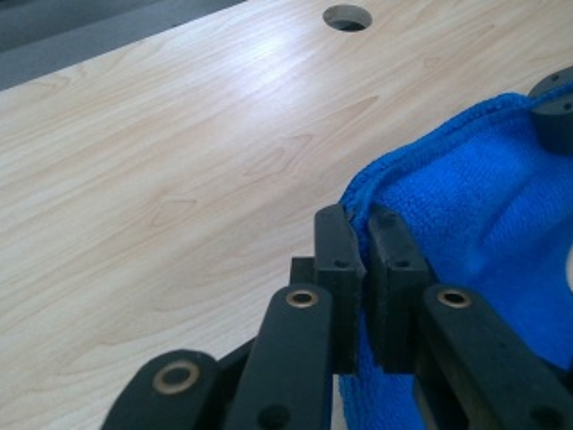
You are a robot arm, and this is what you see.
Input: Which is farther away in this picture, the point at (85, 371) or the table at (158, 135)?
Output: The table at (158, 135).
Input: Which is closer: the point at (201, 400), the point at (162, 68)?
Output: The point at (201, 400).
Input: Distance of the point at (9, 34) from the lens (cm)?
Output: Approx. 137.1 cm.
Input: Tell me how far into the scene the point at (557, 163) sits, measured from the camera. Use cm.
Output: Approx. 14.3 cm.
